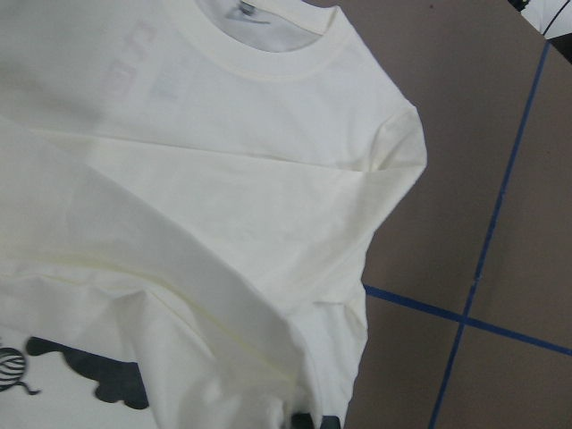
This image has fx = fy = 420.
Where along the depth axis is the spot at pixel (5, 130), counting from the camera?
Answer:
0.238 meters.
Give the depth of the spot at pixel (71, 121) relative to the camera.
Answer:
0.305 meters.
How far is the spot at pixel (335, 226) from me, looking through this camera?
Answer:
0.418 meters.
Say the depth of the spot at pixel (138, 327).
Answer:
0.219 meters.
